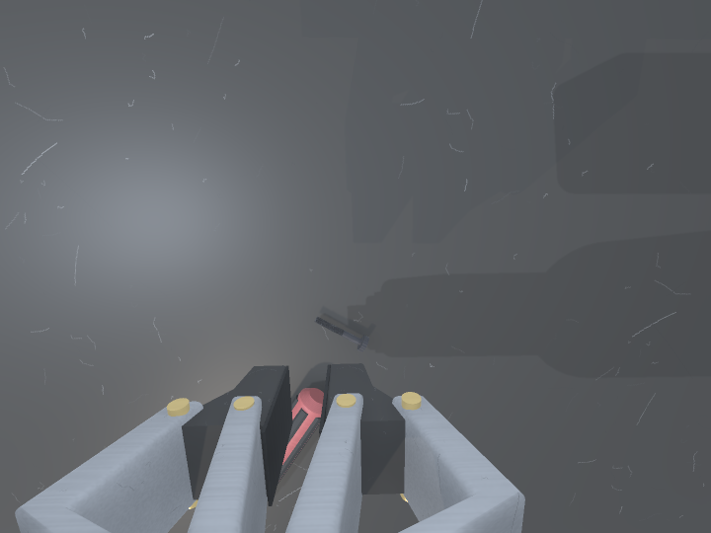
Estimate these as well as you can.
the camera and the bolt at (x=345, y=334) less than 19 cm apart? yes
which one closer to camera, the point at (x=322, y=35) or the point at (x=271, y=315)? the point at (x=322, y=35)
Which of the point at (x=541, y=388) or the point at (x=42, y=148) is the shorter distance from the camera? the point at (x=42, y=148)
Checking: how far is the point at (x=484, y=434) from the bolt at (x=345, y=334)? 8.9 cm
